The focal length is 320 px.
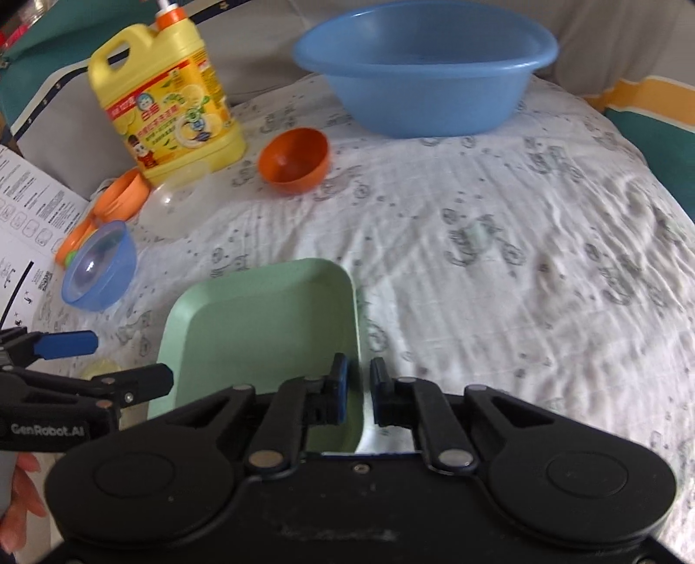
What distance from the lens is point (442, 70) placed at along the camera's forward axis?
18.6 centimetres

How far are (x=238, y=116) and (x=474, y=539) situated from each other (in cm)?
48.4

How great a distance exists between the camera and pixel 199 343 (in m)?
0.189

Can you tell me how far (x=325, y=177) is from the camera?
0.925 feet

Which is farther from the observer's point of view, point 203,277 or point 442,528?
point 203,277

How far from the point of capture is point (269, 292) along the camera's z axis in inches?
7.75

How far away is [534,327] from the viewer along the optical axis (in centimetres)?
16.3

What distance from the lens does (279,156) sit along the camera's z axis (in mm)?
277

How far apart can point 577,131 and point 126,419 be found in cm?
49.2

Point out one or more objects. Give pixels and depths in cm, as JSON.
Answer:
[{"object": "green square plate", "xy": [264, 334], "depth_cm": 18.2}, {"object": "patterned cloth", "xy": [499, 269], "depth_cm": 19.0}]

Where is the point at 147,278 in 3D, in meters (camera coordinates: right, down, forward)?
(-0.208, -0.008, 0.267)

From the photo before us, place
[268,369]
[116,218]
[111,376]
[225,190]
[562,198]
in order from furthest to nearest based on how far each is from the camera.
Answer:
[116,218]
[225,190]
[562,198]
[268,369]
[111,376]

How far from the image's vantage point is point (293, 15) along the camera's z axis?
33.4 cm

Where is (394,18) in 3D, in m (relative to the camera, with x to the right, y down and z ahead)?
(0.047, -0.357, 0.317)

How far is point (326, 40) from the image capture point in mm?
301

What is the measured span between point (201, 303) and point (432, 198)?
0.187 metres

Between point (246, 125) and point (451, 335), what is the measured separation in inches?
14.53

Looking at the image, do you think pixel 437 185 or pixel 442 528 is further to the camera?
pixel 437 185
